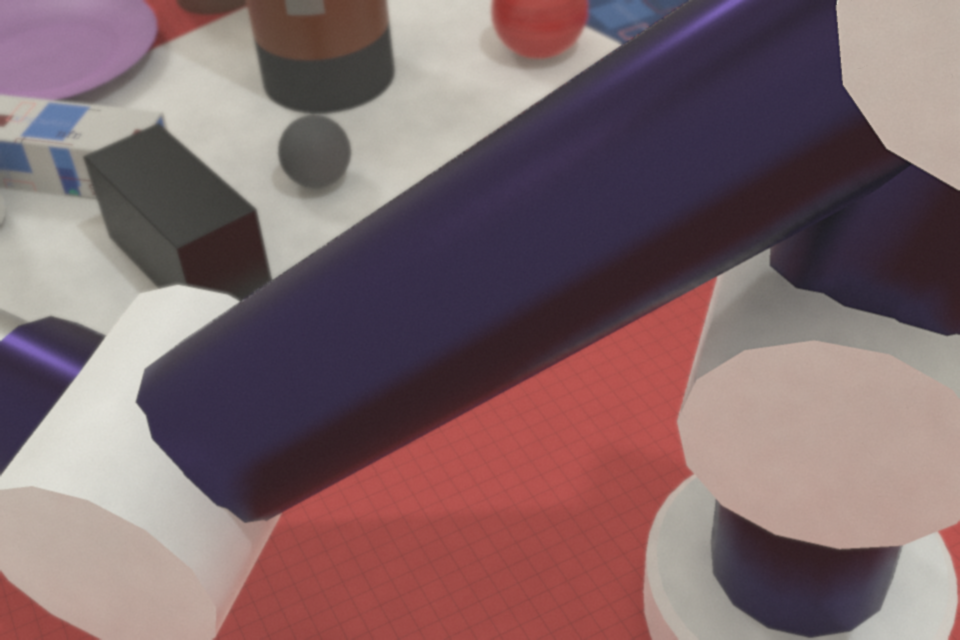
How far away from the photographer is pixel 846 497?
0.395m

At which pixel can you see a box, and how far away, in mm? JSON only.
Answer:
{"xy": [177, 215], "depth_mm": 643}

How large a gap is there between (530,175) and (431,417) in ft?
0.294

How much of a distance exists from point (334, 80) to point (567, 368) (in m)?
0.271

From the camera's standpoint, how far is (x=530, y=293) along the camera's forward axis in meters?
0.354

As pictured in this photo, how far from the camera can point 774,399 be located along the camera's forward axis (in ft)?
1.233

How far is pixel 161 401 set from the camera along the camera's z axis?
0.422 meters

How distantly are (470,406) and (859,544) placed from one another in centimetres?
13.4

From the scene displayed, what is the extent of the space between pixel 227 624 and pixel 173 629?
0.305 ft

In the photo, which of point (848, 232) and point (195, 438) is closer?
point (848, 232)

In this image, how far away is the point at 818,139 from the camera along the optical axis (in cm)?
31.3

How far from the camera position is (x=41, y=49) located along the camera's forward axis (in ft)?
2.868

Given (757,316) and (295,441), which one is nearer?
(757,316)

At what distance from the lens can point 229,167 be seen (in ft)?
2.526

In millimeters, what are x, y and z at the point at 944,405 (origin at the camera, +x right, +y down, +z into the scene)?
(131, 24, 357)

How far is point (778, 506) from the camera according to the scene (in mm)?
408

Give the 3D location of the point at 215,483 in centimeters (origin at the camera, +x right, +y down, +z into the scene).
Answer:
(-8.8, 5.4, 41.9)
